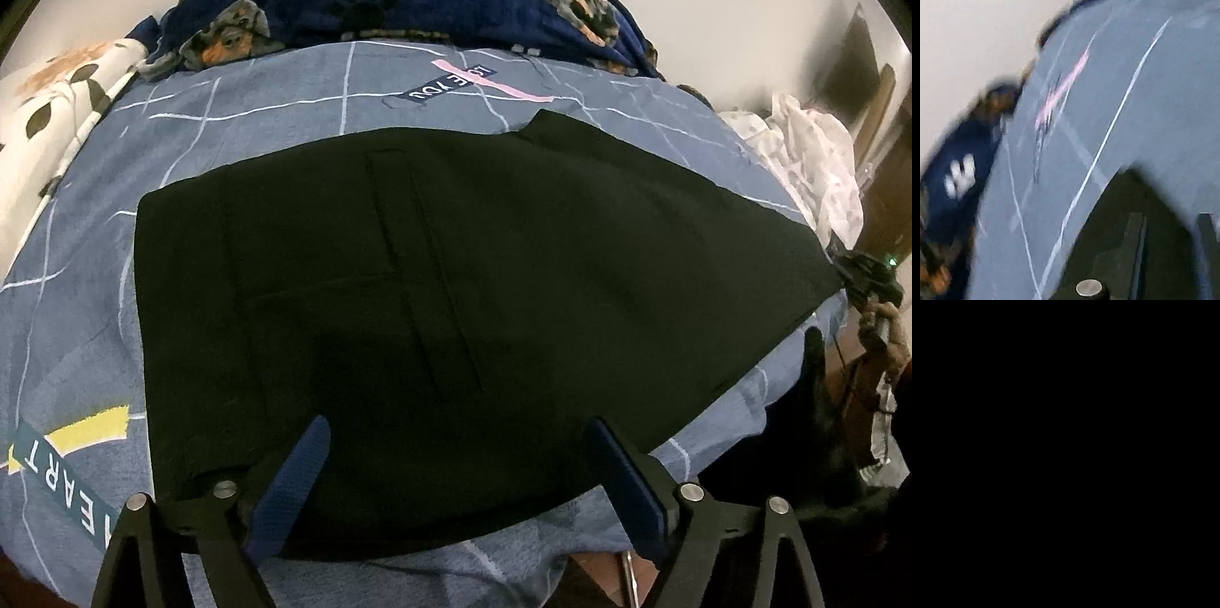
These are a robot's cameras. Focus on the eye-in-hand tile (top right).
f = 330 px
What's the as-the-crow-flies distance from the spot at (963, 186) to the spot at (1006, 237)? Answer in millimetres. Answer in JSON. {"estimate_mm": 214}
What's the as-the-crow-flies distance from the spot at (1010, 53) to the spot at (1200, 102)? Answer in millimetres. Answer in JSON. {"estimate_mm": 553}
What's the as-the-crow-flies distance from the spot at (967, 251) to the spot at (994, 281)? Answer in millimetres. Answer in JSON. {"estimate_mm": 180}
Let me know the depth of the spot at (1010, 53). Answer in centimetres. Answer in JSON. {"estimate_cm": 64.6}
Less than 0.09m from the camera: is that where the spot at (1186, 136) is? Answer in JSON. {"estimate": false}
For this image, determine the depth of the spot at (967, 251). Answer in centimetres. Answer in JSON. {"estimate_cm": 58.3}
